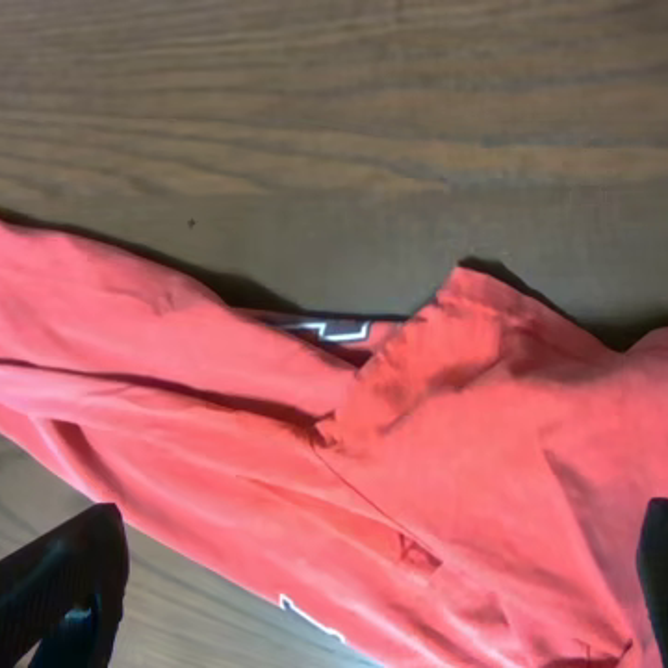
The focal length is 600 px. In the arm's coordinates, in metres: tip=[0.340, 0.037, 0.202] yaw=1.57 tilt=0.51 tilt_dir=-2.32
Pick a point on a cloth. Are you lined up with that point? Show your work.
Cloth: pixel (411, 485)
Where the gripper would land: (536, 382)
Error right in the image: about -0.058 m
Error up in the image: about -0.055 m
Image right, in the arm's axes = (cos(yaw), sin(yaw)) = (cos(1.57), sin(1.57)) = (0.001, 1.000)
Image up, in the arm's axes = (-sin(yaw), cos(yaw)) = (-1.000, 0.001)
Move = error right * image right + error up * image up = -0.058 * (0.001, 1.000) + (-0.055) * (-1.000, 0.001) = (0.055, -0.058) m
Goal = tip + move = (0.340, 0.037) + (0.055, -0.058) = (0.395, -0.021) m
Distance to move = sqrt(0.055^2 + (-0.058)^2) = 0.080 m
Lined up (within 0.02 m)? 0.080 >= 0.02, so no
